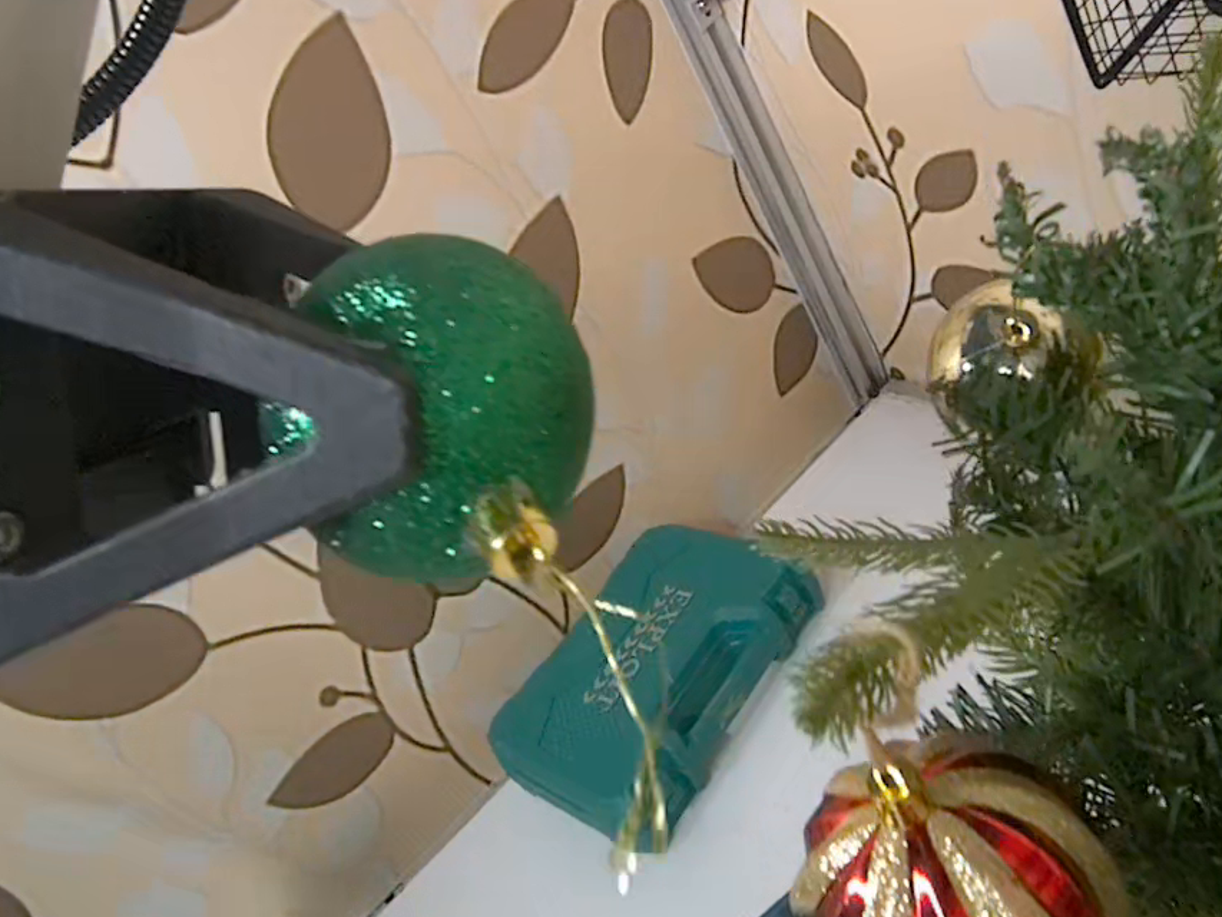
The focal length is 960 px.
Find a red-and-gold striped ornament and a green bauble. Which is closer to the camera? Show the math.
Red-and-gold striped ornament: pixel (963, 884), depth: about 20.7 cm
Green bauble: pixel (447, 304), depth: about 15.4 cm
Compare the depths: 15.4 < 20.7
Answer: green bauble
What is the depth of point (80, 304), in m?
0.144
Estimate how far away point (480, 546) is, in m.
0.154
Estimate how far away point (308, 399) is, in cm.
14.6
